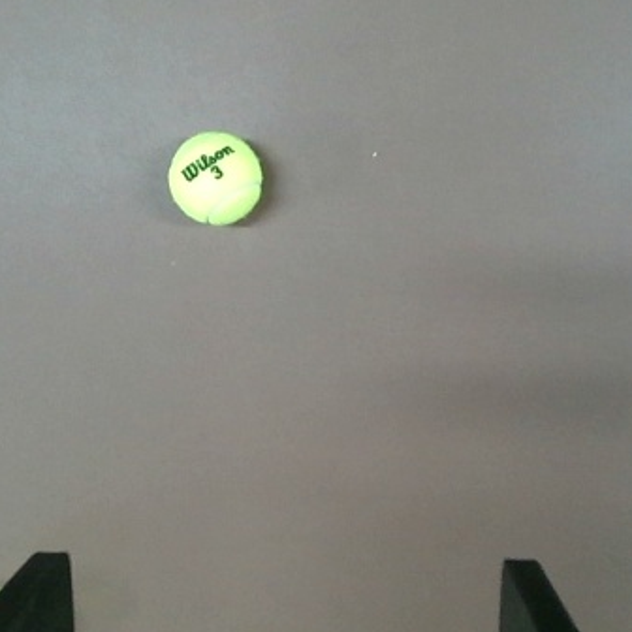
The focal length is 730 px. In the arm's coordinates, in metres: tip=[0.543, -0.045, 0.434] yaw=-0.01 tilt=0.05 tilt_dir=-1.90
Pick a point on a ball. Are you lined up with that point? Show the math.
Ball: at (217, 175)
Spot straight below the gripper: (330, 324)
Error right in the picture ≈ -0.078 m
Error up in the picture ≈ 0.119 m
Picture right, in the arm's axes = (cos(yaw), sin(yaw)) = (cos(-0.01), sin(-0.01)) = (1.000, -0.010)
Picture up, in the arm's axes = (-sin(yaw), cos(yaw)) = (0.010, 1.000)
Move = error right × picture right + error up × picture up = -0.078 × (1.000, -0.010) + 0.119 × (0.010, 1.000) = (-0.077, 0.120) m
Goal = tip + move = (0.543, -0.045) + (-0.077, 0.120) = (0.466, 0.075) m
Length of the move = √((-0.077)² + 0.120²) = 0.143 m
Lined up (within 0.02 m)? 0.143 ≥ 0.02, so no
